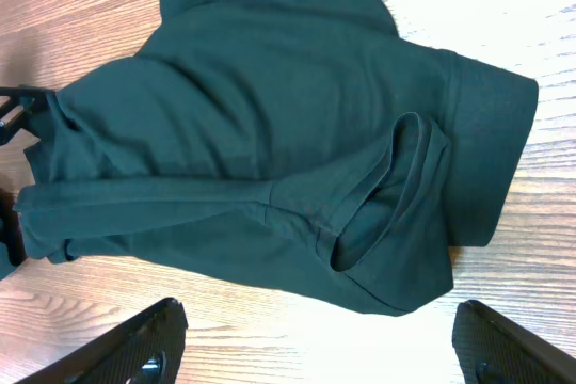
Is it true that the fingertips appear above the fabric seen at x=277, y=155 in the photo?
no
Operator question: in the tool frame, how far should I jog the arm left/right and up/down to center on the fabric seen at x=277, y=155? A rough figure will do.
left 4cm, down 4cm
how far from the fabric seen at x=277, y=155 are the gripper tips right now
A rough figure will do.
25cm
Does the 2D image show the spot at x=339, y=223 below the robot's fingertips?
no
